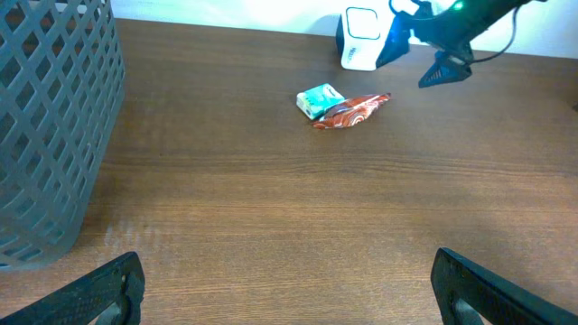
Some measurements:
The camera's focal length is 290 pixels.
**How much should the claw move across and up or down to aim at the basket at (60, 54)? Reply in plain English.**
Needs 0.219 m to the left and 0.043 m up to point at the basket at (60, 54).

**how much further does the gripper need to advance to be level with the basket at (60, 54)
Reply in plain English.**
0.224 m forward.

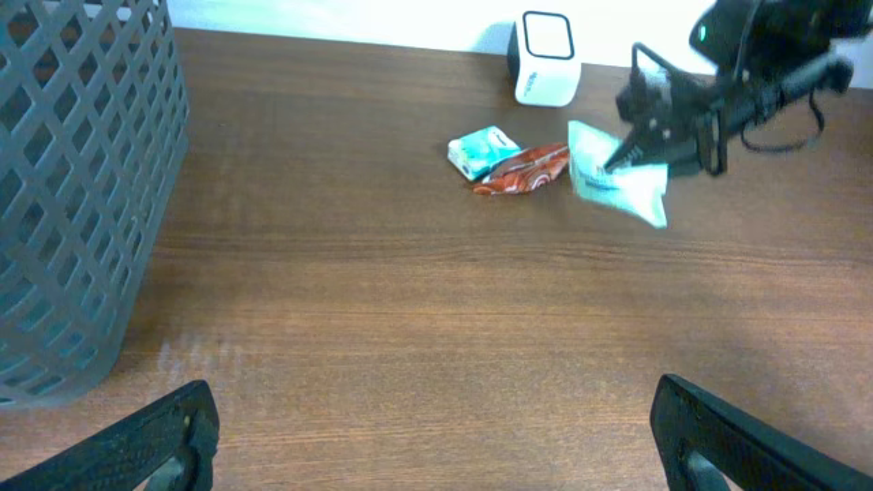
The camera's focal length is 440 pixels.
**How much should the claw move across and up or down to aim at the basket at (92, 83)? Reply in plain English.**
Needs 0.218 m to the left and 0.043 m up to point at the basket at (92, 83).

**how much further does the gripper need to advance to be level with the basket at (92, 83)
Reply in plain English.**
0.222 m forward.

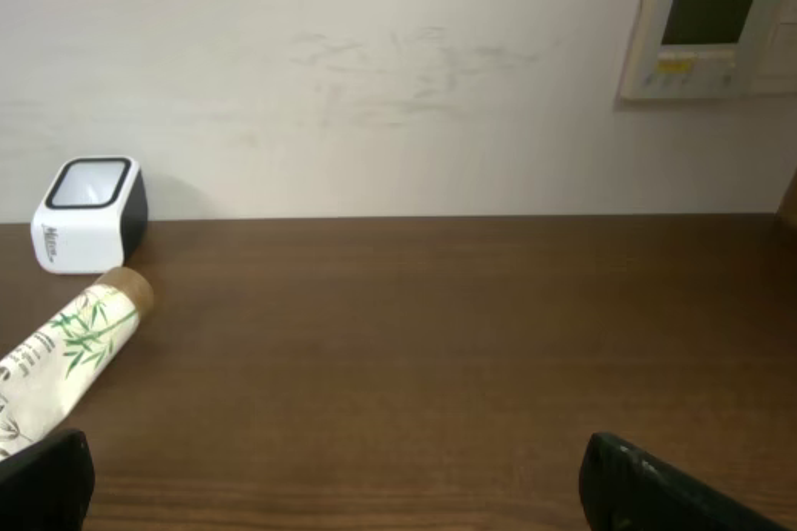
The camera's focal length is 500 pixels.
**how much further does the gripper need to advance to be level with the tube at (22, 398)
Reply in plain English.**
0.168 m forward.

